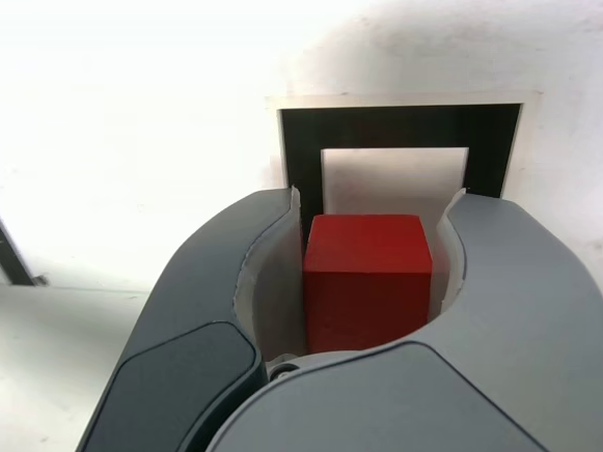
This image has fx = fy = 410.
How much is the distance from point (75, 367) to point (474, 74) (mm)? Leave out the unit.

323

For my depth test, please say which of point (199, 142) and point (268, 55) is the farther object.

point (199, 142)

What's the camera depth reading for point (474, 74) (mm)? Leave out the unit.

154

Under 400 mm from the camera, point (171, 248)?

yes

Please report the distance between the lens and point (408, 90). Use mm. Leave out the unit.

160

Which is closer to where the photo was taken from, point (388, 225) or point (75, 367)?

point (388, 225)

